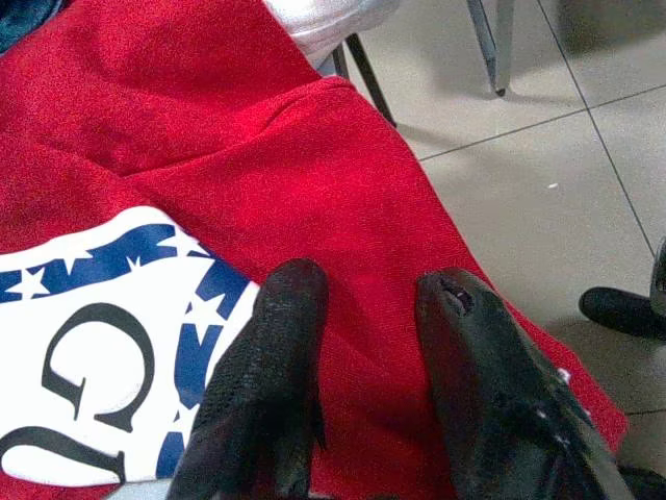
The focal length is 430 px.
Q: Need the farther of the point at (35, 323) and the point at (555, 67) from the camera. Return JSON.
A: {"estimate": "point at (555, 67)"}
Q: Measure the straight-line distance from the red garment @ (343, 240) to the point at (23, 363). Measure in mm. Return JSON.
A: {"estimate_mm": 98}
Q: quick q: the point at (361, 239) under 54 mm from the cam? Return JSON.
A: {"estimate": false}
